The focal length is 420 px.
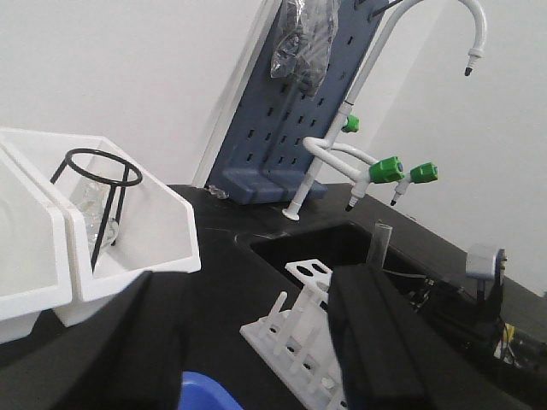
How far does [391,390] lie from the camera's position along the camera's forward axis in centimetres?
7.1

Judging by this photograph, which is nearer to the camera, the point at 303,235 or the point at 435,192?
the point at 303,235

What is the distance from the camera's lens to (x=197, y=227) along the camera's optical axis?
0.727 m

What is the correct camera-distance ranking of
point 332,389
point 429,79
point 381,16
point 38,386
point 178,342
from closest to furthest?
point 38,386 → point 178,342 → point 332,389 → point 381,16 → point 429,79

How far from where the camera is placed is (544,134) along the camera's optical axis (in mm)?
1242

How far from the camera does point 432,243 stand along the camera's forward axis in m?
1.313

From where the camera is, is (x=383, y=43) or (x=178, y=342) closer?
(x=178, y=342)

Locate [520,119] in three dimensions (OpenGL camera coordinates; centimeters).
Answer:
(76.8, 21.1, -126.9)

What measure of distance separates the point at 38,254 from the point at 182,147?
0.469 meters

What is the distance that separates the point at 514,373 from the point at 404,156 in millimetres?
1079

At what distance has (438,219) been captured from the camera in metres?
1.412

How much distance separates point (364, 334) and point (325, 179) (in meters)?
1.352

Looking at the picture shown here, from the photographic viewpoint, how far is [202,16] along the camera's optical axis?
2.261 feet

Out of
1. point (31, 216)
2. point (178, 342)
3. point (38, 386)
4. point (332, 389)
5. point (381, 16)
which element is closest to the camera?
point (38, 386)

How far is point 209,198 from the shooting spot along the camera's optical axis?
0.861 meters

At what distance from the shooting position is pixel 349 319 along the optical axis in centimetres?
9.2

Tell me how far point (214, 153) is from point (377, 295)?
2.603 feet

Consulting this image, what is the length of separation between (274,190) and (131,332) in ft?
2.832

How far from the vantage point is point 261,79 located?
2.763 ft

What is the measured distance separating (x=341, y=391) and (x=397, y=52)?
3.675ft

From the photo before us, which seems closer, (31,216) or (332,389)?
(31,216)

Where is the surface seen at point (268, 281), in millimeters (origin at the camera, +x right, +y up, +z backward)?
(10, -144, -665)

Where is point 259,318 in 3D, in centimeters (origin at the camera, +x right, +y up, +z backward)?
(-0.4, -17.1, -56.5)
